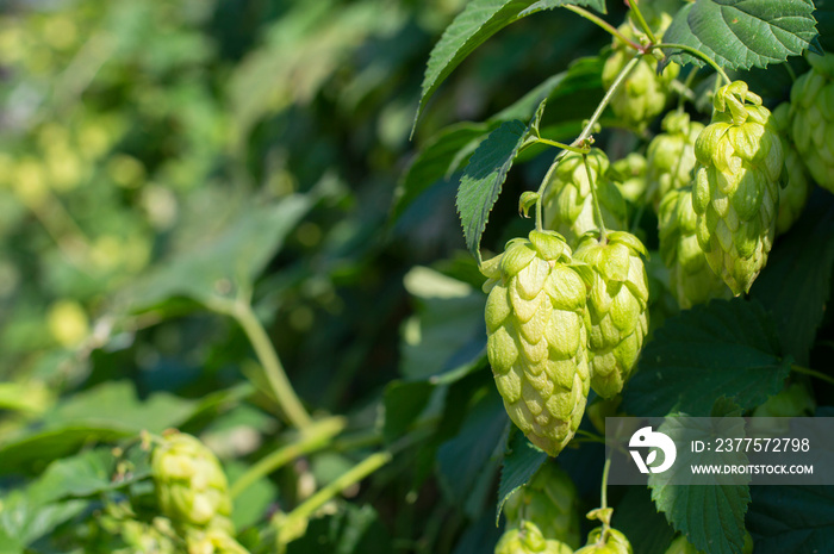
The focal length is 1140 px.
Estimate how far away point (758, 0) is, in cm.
24.4
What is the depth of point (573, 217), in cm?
24.4
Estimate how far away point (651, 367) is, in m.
0.26
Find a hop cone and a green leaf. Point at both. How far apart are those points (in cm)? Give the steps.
Hop cone: pixel (539, 338), depth ≈ 21.4 cm
Green leaf: pixel (708, 361), depth ≈ 26.1 cm
Gap across the image ≈ 4.4 cm
Depth gap = 26.1 − 21.4 = 4.7 cm
Straight-line distance = √(gap across the image² + depth gap²) = √(4.4² + 4.7²) = 6.4 cm
